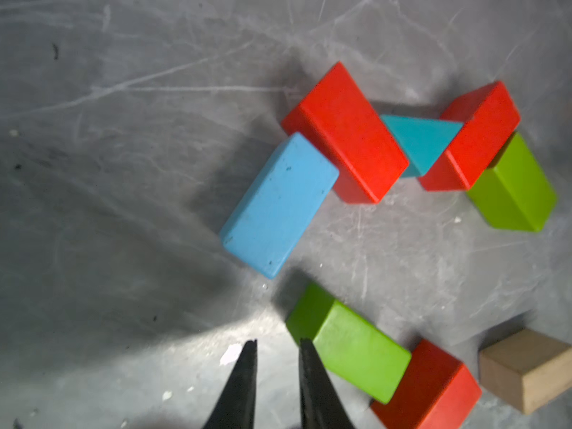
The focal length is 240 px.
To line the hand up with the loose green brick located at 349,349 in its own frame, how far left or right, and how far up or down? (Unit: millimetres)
To line the gripper up with the loose green brick located at 349,349 in its own frame, it should move 31 mm right and 22 mm down.

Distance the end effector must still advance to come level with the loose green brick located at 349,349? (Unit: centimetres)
1.6 cm forward.

